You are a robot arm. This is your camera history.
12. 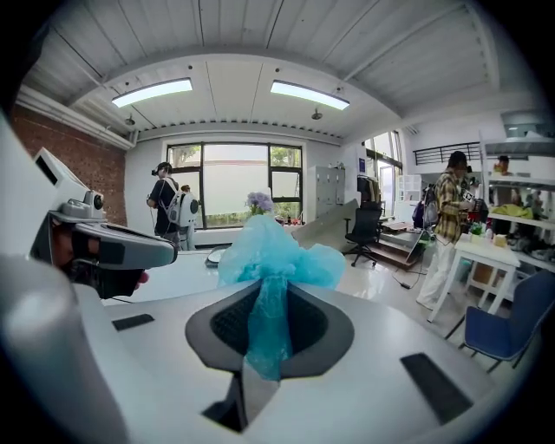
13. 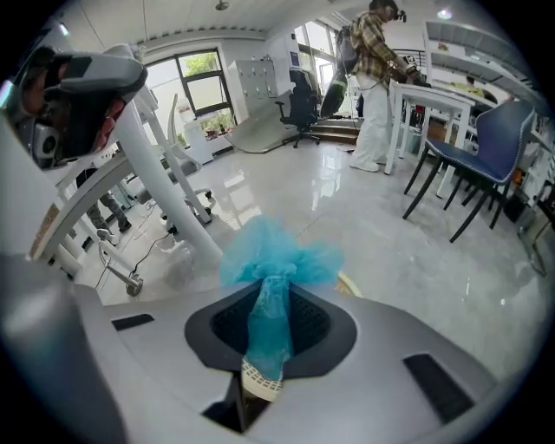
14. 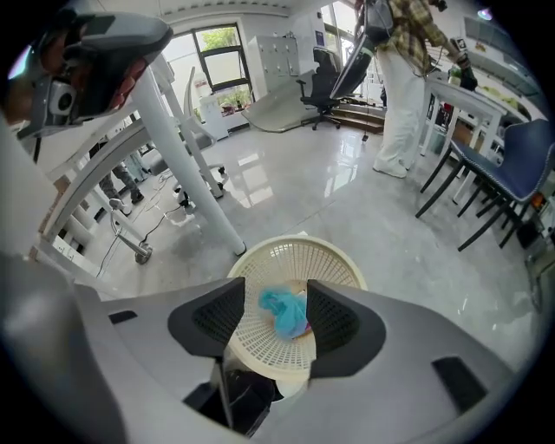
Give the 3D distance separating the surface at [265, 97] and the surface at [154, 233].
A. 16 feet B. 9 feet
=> B
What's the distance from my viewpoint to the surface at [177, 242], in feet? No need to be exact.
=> 2 feet
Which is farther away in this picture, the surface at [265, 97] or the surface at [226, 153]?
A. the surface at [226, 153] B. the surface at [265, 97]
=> B
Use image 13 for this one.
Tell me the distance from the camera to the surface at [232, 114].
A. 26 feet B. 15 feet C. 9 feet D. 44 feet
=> C
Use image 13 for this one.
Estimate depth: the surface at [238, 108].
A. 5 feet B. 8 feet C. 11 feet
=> B
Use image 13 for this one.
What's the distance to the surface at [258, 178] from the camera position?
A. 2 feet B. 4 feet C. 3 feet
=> B
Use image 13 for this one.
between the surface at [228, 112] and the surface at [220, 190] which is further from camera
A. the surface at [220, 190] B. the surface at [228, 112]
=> B
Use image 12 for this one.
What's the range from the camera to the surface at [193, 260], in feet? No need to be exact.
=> 2 feet
